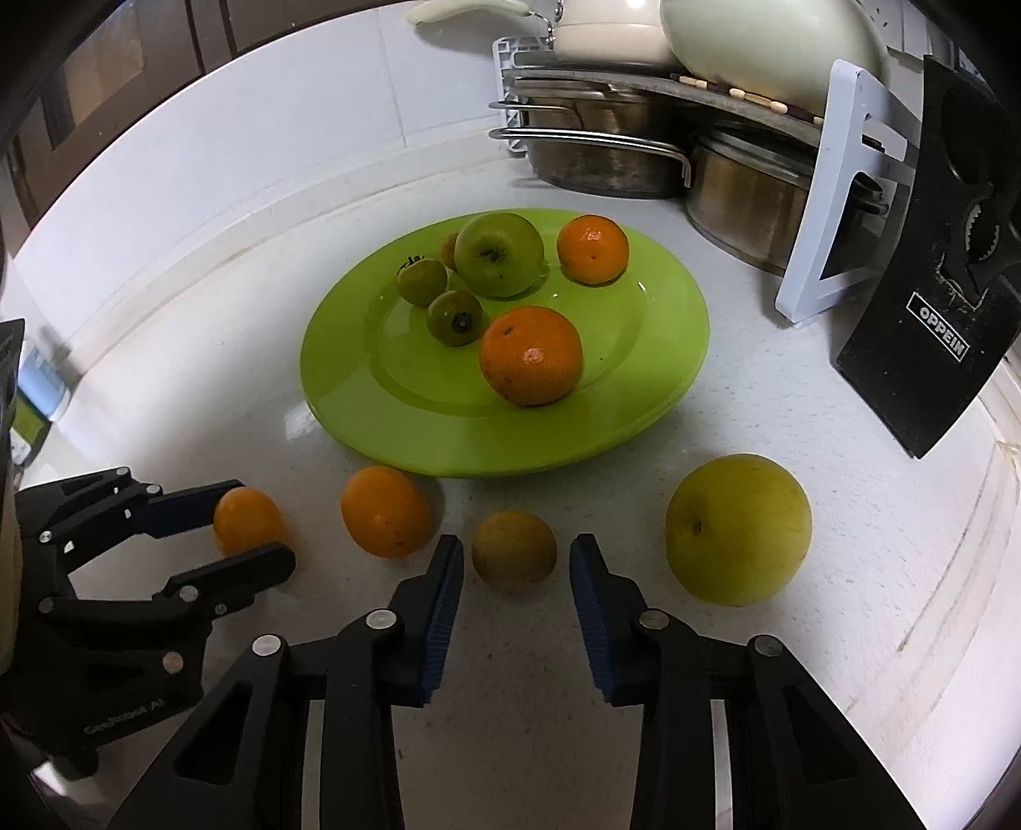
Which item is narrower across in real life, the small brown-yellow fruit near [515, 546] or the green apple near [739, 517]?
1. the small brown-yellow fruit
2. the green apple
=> 1
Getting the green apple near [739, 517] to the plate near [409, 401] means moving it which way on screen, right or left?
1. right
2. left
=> 2
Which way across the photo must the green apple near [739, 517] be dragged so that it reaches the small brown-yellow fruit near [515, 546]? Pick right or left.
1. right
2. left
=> 2
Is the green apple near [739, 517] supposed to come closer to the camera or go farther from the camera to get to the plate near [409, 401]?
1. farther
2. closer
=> 1
